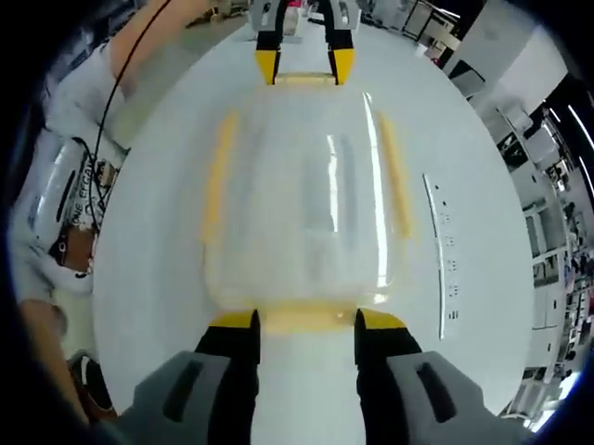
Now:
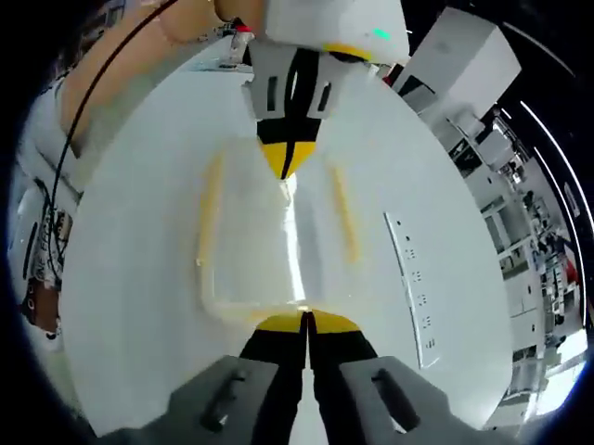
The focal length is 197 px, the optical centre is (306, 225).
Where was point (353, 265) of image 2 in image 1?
[389, 215]
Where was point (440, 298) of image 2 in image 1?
[469, 272]
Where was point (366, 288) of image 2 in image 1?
[399, 239]
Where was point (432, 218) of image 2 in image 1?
[471, 192]
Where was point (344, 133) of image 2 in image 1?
[391, 100]
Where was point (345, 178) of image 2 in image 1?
[389, 138]
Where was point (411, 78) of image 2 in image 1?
[461, 62]
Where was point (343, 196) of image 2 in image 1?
[386, 152]
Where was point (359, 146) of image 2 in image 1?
[404, 113]
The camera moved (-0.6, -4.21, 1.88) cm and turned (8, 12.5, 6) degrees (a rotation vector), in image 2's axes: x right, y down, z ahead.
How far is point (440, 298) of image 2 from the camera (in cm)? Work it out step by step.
Same point in image 1: (469, 272)
Lens distortion: too large to triangulate
Estimated depth ≈ 29.1 cm
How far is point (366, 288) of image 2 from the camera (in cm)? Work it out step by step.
Same point in image 1: (399, 239)
Lens distortion: too large to triangulate
Estimated depth ≈ 25.7 cm
